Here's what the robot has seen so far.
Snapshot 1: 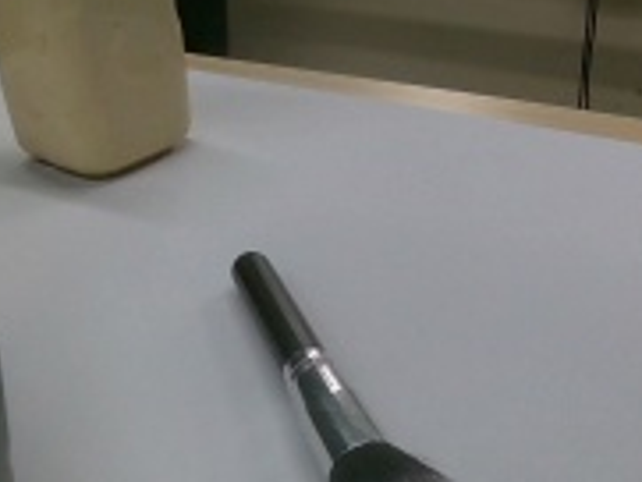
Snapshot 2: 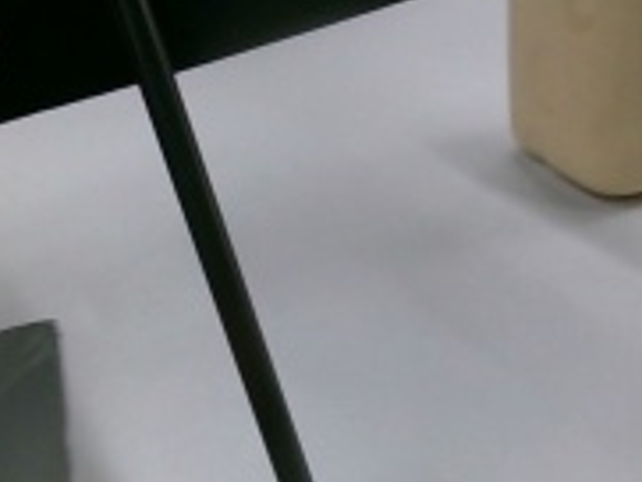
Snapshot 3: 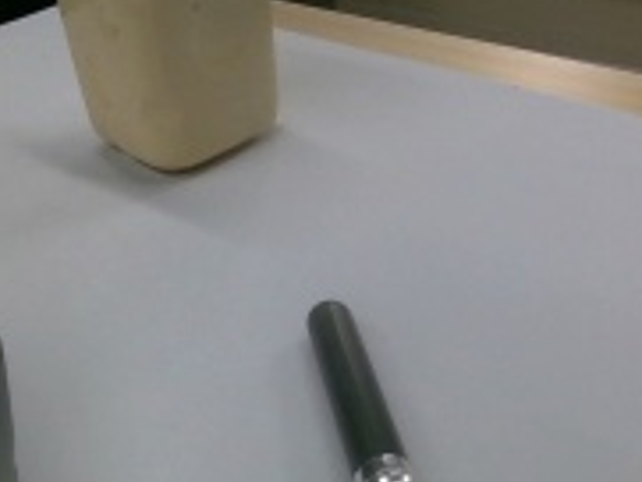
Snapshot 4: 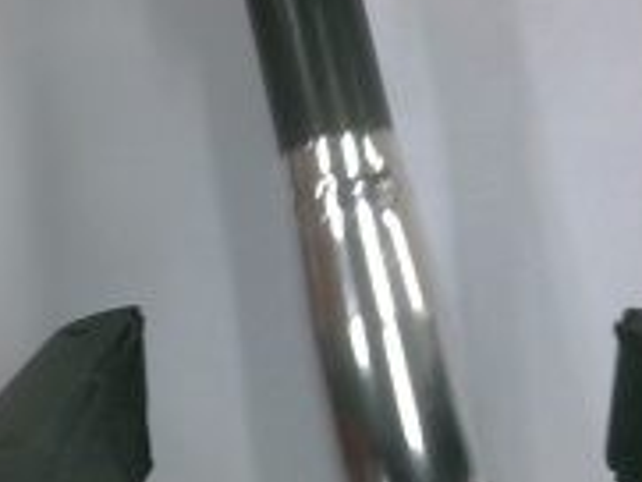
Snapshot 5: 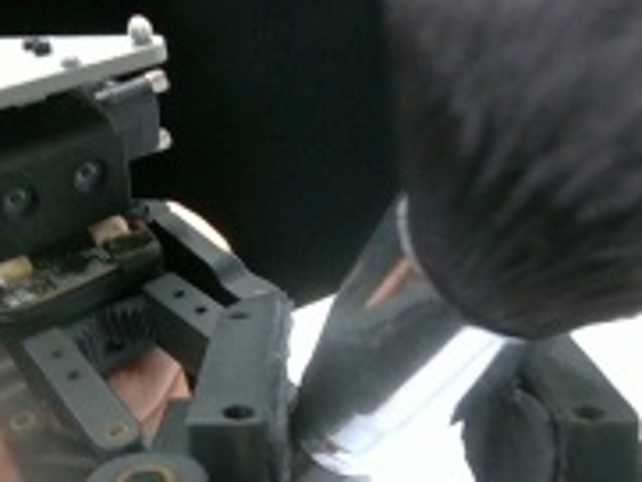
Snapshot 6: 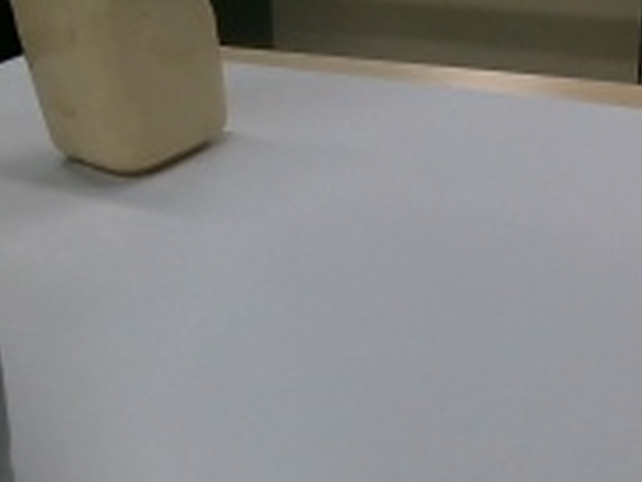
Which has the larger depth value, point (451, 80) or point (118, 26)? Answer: Point (451, 80).
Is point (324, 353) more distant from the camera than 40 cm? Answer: No.
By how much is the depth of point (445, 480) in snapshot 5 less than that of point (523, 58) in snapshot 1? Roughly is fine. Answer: 122 cm.
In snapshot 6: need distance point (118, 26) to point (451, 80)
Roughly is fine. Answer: Approximately 26 cm.
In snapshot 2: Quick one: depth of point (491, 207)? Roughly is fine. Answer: Approximately 33 cm.
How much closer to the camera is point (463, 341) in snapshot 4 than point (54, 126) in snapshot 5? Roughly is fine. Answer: 3 cm.
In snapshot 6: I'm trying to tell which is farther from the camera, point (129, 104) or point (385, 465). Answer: Point (129, 104).
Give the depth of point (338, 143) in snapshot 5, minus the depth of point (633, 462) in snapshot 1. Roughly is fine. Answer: 53 cm.
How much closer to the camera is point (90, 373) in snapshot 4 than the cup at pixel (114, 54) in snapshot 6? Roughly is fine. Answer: 29 cm.
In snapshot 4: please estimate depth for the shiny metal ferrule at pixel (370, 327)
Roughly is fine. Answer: Approximately 10 cm.
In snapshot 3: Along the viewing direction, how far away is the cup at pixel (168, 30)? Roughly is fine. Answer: Approximately 34 cm.
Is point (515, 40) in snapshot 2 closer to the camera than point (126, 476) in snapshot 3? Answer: No.
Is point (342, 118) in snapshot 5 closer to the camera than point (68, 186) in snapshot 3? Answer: No.
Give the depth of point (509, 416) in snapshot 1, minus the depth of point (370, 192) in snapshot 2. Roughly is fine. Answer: -11 cm.
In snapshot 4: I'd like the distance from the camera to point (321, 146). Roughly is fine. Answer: Approximately 11 cm.
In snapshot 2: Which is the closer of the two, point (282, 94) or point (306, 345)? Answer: Point (306, 345).
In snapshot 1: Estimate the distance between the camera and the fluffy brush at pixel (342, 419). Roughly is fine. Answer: Approximately 22 cm.
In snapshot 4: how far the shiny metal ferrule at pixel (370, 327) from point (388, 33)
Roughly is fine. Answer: Approximately 9 cm.
